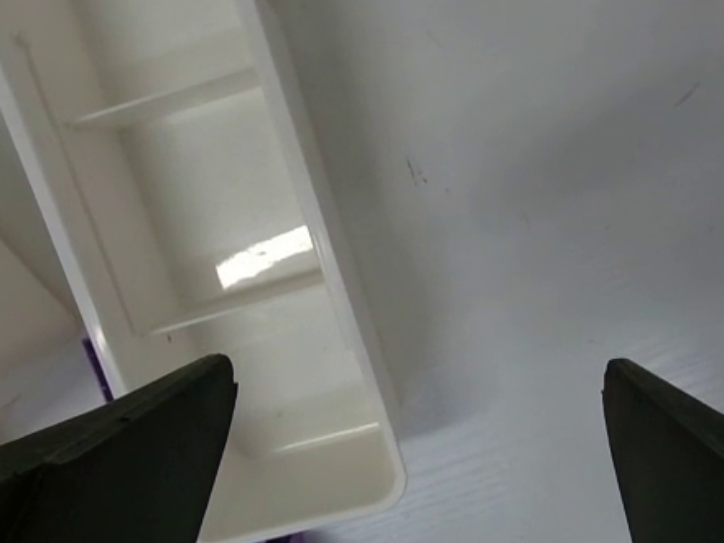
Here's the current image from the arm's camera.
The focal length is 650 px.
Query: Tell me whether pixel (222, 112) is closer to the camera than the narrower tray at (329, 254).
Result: no
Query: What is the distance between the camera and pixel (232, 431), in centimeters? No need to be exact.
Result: That's 32 cm.
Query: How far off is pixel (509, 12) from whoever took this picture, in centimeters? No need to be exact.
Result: Somewhere near 27 cm.
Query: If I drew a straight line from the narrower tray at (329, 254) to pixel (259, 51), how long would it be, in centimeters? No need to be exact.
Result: About 7 cm apart.
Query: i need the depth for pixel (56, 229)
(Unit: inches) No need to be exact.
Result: It's 10 in away.
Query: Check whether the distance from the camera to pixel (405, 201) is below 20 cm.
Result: no
